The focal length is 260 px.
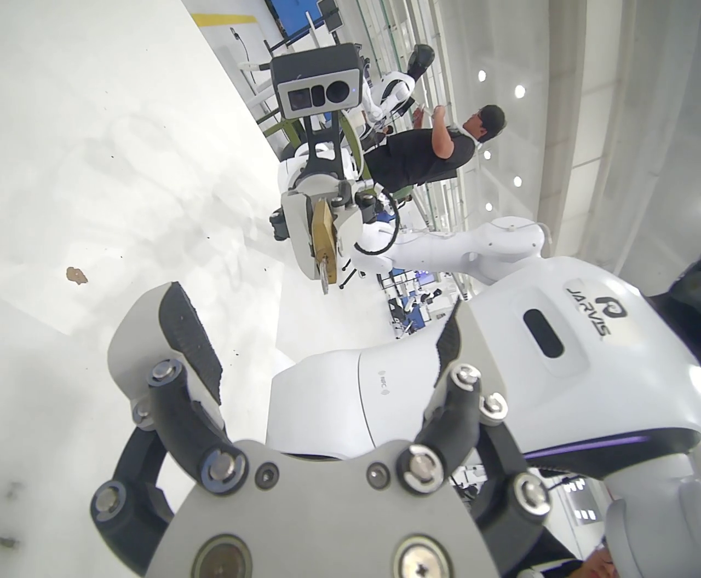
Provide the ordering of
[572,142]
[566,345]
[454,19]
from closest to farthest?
[566,345]
[572,142]
[454,19]

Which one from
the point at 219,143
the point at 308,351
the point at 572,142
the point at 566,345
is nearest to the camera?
the point at 566,345

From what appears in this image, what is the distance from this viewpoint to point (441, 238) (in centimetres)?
56.0

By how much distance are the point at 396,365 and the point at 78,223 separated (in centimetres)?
41.7

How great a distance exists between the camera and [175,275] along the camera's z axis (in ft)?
0.86

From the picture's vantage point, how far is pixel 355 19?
165.35 inches

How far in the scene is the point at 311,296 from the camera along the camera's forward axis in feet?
7.78

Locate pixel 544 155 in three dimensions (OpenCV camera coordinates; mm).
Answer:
(3545, -2277, 4137)

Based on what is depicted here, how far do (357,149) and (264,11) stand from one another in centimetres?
406.5

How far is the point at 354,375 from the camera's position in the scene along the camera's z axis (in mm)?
441

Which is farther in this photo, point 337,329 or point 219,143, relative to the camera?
point 337,329

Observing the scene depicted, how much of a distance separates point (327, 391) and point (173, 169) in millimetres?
381

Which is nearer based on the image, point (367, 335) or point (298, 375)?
point (298, 375)

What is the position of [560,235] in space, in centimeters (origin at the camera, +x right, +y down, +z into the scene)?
(415.0, -102.7, 453.9)

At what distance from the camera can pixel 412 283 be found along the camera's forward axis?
5407mm

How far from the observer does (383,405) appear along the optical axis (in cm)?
39.6

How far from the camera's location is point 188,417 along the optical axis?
0.07 m

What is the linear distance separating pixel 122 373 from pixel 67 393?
0.13 meters

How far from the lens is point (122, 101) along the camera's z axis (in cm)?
25.6

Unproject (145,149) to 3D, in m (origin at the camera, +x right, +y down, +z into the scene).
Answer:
(-0.200, -0.154, 0.270)

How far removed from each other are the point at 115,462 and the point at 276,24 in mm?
5839

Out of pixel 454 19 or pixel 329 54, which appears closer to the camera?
pixel 329 54
